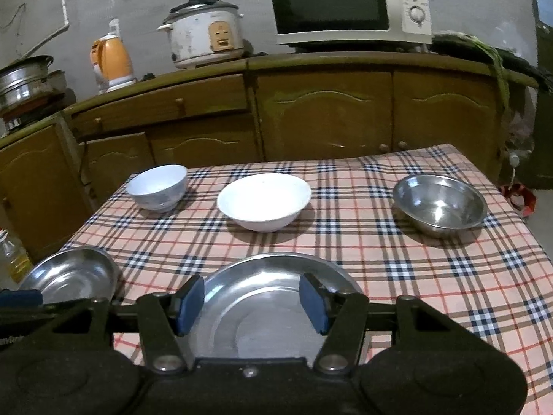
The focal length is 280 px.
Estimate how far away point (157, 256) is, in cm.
44.7
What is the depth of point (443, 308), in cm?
26.6
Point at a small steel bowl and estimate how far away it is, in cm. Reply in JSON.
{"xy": [442, 205], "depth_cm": 41.0}
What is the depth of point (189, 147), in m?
0.88
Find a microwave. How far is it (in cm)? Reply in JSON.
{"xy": [347, 1], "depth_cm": 58.2}
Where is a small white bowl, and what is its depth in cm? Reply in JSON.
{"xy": [266, 202], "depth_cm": 50.0}
